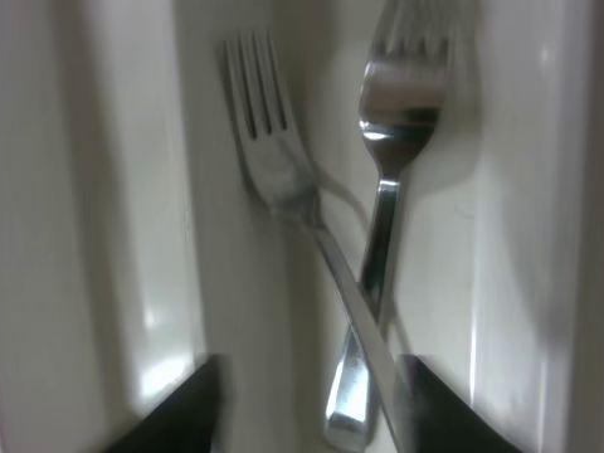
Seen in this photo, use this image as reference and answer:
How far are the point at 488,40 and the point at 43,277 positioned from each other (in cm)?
20.2

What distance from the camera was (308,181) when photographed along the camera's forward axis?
155 millimetres

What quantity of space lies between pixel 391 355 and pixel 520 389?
0.157 feet

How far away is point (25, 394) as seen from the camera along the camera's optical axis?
17.6 centimetres

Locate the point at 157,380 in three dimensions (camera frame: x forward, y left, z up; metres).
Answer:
(0.200, 0.070, -0.075)

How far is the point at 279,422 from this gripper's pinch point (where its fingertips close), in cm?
9.0

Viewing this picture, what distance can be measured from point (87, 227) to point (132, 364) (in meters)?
0.071

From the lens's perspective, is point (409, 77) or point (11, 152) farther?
point (11, 152)

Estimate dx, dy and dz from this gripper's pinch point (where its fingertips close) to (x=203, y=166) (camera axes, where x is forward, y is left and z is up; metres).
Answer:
(0.036, 0.033, 0.054)

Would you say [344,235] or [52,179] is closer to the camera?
[344,235]

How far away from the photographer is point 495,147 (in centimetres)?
13.9

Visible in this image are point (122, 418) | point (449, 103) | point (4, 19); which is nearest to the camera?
point (449, 103)

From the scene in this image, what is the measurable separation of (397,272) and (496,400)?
2.42 inches

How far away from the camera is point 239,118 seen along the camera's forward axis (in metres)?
0.137

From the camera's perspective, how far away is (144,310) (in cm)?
19.5

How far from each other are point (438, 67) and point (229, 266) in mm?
100

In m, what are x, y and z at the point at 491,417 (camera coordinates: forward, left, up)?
(0.155, -0.073, -0.073)

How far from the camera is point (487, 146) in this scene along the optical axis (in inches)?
5.54

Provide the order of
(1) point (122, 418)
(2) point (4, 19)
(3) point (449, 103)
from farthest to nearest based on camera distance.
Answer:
(1) point (122, 418) → (2) point (4, 19) → (3) point (449, 103)

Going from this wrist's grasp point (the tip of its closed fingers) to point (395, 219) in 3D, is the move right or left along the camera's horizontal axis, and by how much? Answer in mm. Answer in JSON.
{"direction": "right", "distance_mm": 34}

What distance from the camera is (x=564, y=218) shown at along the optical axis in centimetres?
13.5

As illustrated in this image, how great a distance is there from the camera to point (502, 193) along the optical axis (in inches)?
5.54

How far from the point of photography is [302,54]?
151 millimetres

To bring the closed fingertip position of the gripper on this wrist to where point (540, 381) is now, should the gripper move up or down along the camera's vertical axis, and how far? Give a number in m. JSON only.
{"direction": "down", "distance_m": 0.022}

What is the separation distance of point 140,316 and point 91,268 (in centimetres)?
3.3

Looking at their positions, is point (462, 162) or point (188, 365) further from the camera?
point (188, 365)

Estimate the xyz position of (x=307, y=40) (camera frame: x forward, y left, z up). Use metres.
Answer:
(0.150, -0.002, 0.069)
